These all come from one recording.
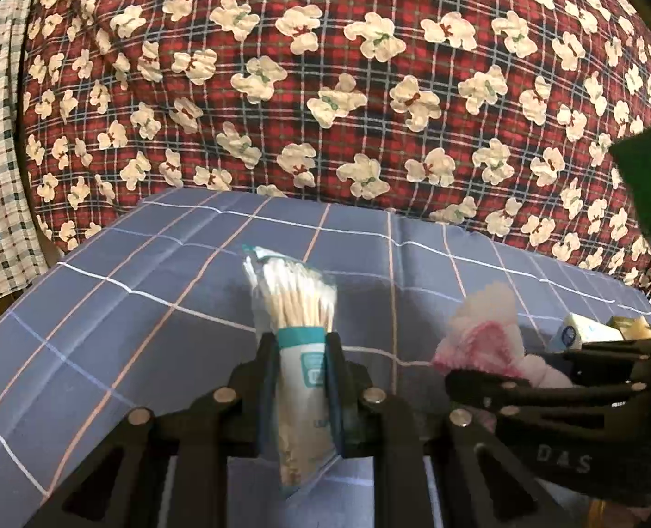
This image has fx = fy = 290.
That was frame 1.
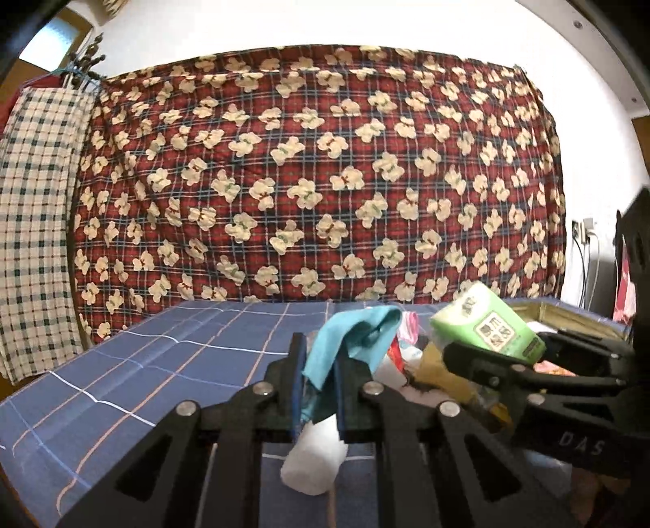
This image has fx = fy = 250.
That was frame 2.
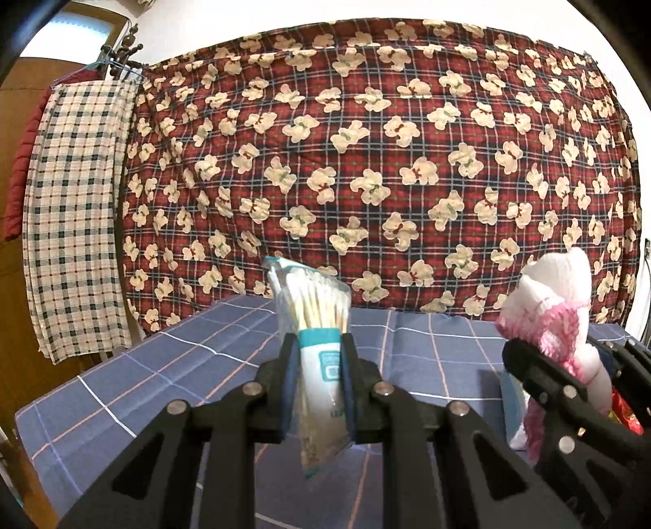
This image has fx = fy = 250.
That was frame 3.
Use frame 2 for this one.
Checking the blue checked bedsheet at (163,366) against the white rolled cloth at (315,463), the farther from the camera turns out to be the blue checked bedsheet.
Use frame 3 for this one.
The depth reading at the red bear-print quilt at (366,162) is 0.442 metres.
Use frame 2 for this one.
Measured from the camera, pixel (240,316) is 0.481 metres away.
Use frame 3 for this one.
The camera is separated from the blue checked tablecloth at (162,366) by 0.272 metres.
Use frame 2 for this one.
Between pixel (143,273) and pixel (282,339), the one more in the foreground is pixel (282,339).
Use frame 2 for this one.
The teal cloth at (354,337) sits 0.109 metres from the camera.
